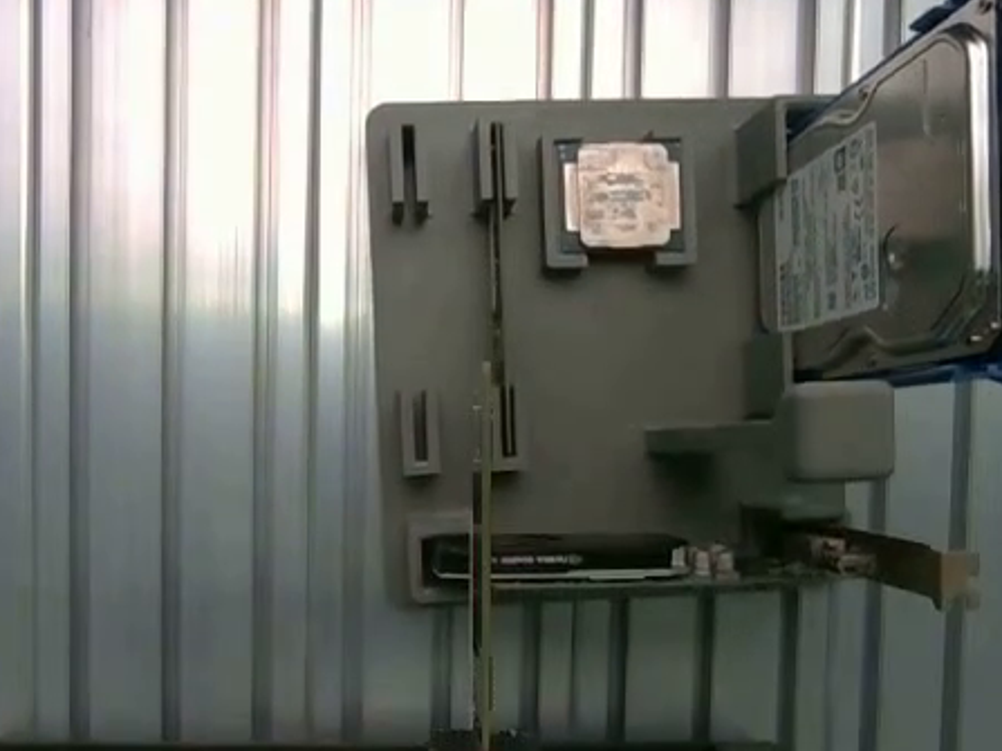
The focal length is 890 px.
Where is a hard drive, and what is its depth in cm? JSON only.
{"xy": [908, 225], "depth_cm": 27.5}
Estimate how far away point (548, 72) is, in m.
0.39
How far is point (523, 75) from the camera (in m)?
0.39
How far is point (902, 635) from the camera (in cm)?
40.5
